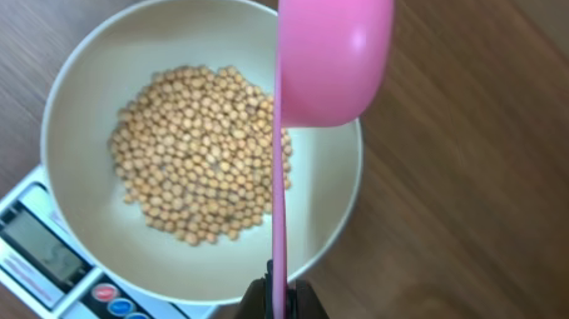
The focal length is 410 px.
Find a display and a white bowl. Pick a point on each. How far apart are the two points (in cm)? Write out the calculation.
Display: pixel (25, 230), depth ≈ 26.1 cm
White bowl: pixel (212, 30), depth ≈ 24.7 cm
Difference across the image ≈ 17.6 cm
Depth difference = 26.1 - 24.7 = 1.4 cm
Straight-line distance = √(difference across the image² + depth difference²) = √(17.6² + 1.4²) = 17.7 cm
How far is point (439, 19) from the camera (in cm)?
38.9
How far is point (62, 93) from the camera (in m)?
0.202
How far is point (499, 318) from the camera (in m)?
0.356
